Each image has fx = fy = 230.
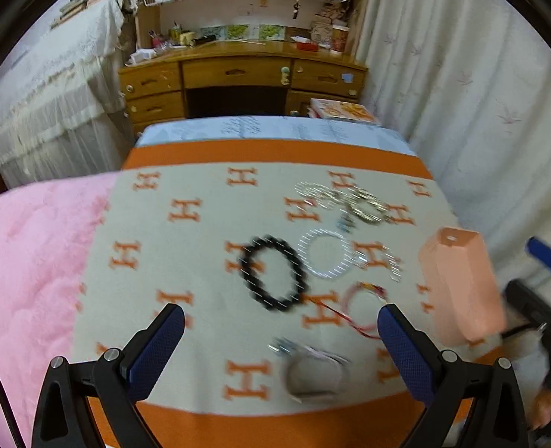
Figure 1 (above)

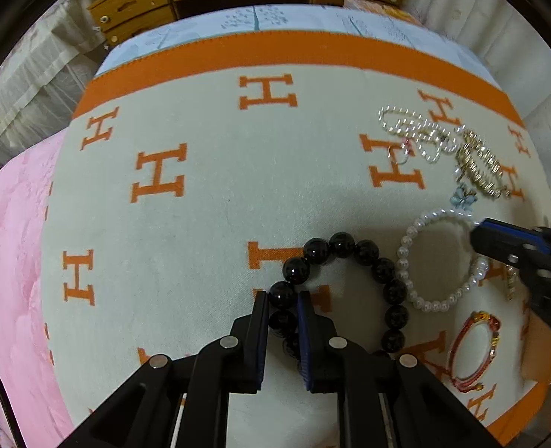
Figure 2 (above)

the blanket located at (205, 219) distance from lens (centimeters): 14.1
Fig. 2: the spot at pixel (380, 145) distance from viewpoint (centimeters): 15.3
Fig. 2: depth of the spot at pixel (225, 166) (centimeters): 15.0
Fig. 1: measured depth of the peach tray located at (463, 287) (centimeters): 27.4
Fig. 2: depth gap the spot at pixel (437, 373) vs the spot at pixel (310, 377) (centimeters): 4.8
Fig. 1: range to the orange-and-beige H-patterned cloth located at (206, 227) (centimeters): 31.2
